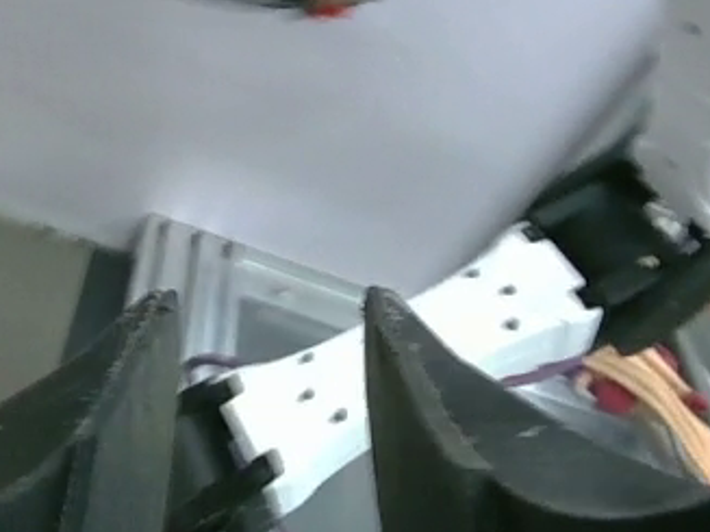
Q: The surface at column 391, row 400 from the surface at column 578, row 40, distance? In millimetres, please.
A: 582 millimetres.
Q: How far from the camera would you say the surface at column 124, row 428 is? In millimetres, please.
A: 95 millimetres.
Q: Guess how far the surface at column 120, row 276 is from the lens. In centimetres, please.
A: 67.8 centimetres.
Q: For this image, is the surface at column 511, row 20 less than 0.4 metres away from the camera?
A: No.
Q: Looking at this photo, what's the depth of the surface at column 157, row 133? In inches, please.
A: 26.4 inches.
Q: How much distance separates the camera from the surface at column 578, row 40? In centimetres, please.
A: 63.8 centimetres.
